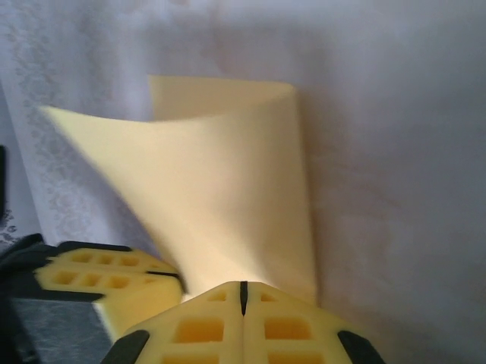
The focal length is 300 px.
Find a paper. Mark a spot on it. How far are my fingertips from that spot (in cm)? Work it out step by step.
Where the fingertips would meet: at (245, 297), depth ≈ 9.3 cm
Paper: at (226, 162), depth ≈ 8.9 cm
Ahead = object depth − fingertip depth = 8.9 − 9.3 = -0.4 cm
Right of the fingertips ≈ -0.6 cm
Down from the fingertips ≈ -4.2 cm
Straight-line distance = √(ahead² + right² + down²) = √((-0.4)² + (-0.6)² + (-4.2)²) = 4.3 cm
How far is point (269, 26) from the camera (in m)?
0.08
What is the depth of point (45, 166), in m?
0.38
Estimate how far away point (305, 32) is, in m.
0.07
